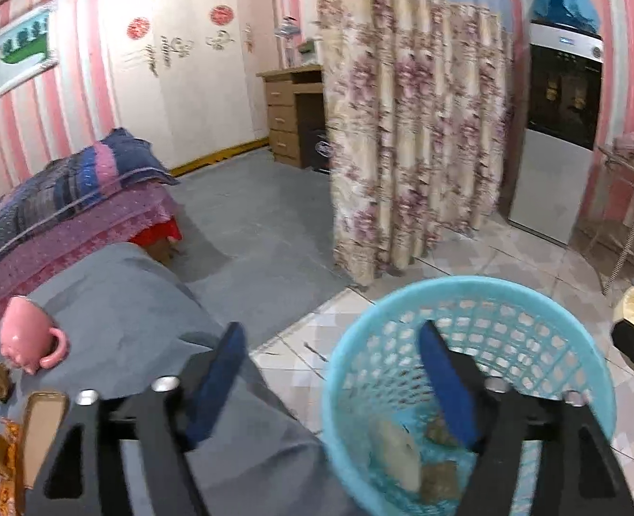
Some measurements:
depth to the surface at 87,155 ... 123.7cm.
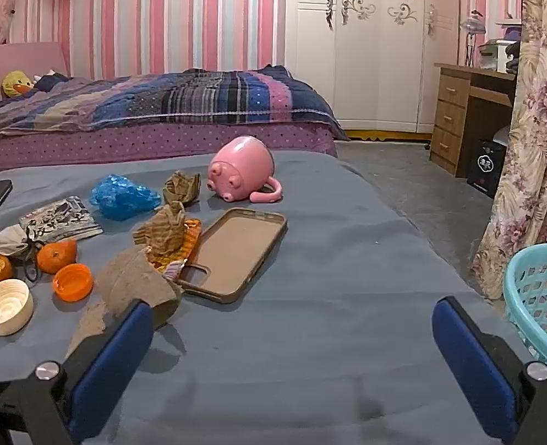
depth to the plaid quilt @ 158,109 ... 126.3cm.
